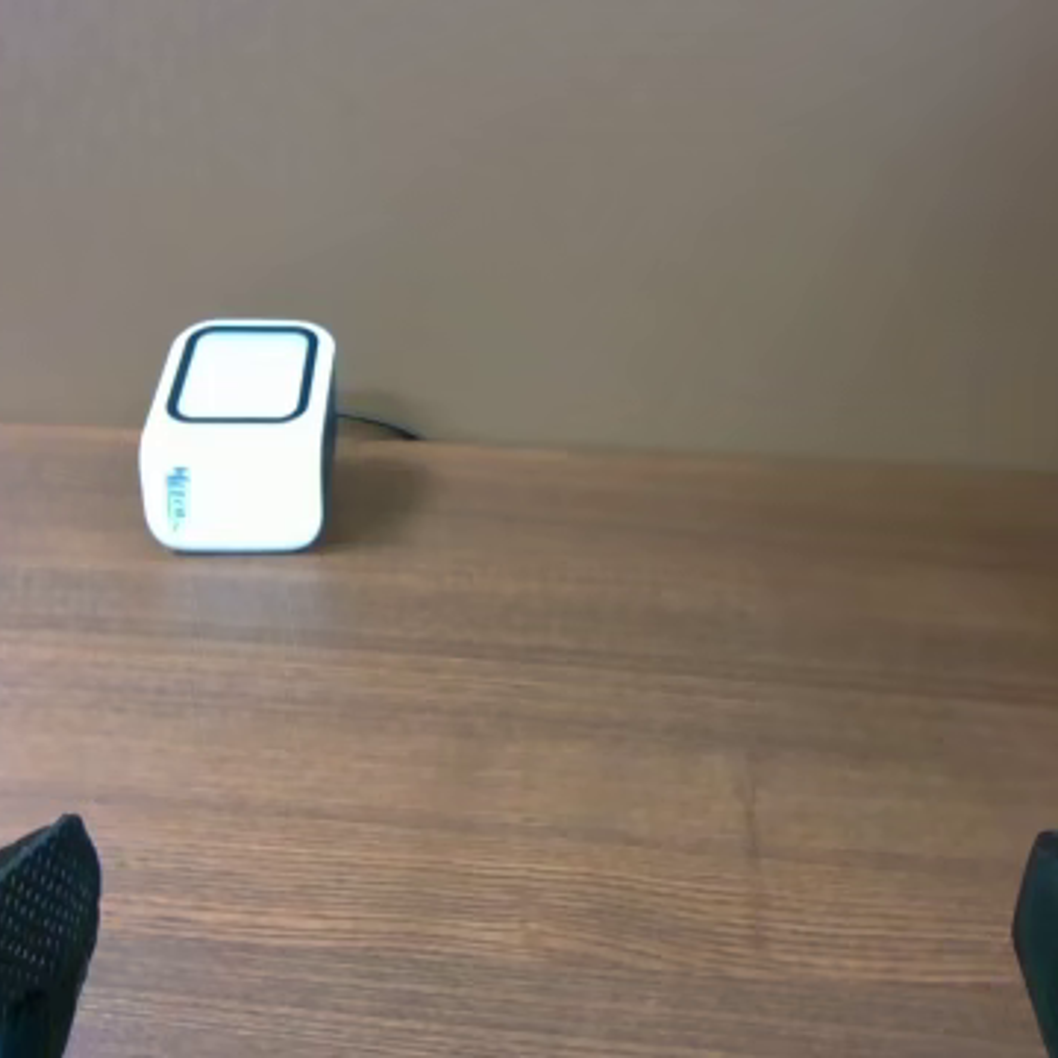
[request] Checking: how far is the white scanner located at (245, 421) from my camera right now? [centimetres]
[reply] Approximately 48.4 cm.
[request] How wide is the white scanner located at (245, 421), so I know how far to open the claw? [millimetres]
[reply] 94 mm wide.
